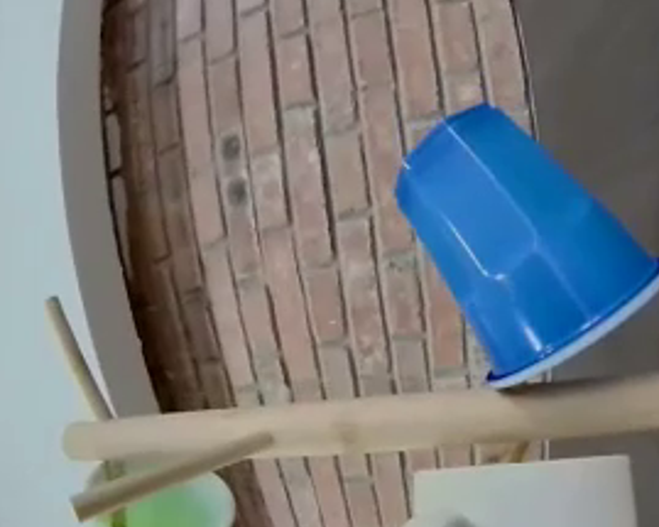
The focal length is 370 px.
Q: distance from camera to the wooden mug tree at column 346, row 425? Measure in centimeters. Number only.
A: 12.2
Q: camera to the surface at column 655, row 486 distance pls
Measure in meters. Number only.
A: 0.167
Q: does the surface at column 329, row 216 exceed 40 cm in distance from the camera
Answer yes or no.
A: yes
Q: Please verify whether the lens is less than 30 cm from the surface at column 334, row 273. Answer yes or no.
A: no
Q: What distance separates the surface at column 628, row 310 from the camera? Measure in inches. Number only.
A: 3.0
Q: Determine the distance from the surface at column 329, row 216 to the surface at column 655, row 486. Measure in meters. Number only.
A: 0.519
